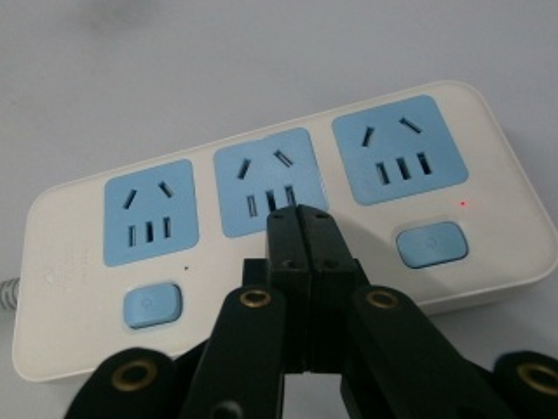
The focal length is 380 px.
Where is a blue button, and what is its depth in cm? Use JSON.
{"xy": [152, 306], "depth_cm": 11.4}
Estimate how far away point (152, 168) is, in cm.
13.5
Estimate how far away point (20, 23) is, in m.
0.244
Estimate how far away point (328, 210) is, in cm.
11.4
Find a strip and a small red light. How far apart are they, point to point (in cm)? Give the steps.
Strip: at (63, 262), depth ≈ 12.9 cm
Small red light: at (462, 203), depth ≈ 10.7 cm
Difference in the image plane ≈ 12.6 cm
Depth difference = 12.9 − 10.7 = 2.2 cm
Straight-line distance = √(difference in the image plane² + depth difference²) = √(12.6² + 2.2²) = 12.8 cm
